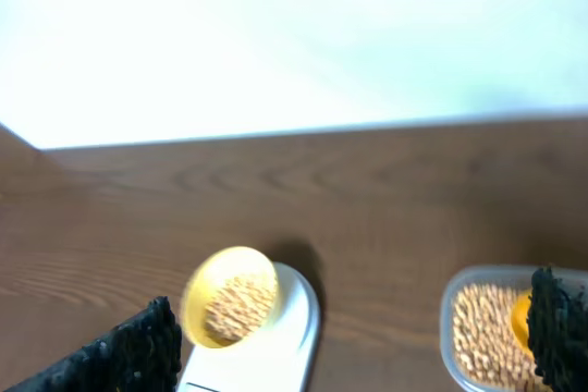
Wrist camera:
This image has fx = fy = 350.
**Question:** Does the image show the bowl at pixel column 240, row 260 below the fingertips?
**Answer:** no

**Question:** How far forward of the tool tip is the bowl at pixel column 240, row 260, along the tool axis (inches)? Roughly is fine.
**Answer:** 11 in

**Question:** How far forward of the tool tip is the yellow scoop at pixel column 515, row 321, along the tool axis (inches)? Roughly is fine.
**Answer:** 7 in

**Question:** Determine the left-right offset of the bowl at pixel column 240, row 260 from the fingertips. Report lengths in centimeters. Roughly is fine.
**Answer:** 12 cm to the left

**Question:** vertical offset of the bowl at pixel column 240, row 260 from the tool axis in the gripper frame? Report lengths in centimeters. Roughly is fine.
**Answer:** 18 cm down

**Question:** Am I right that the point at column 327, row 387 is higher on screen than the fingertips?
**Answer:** no

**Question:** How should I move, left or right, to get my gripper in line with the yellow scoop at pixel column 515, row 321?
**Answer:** right

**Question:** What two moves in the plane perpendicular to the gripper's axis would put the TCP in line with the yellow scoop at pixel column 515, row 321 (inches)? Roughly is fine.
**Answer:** 7 in to the right / 7 in down

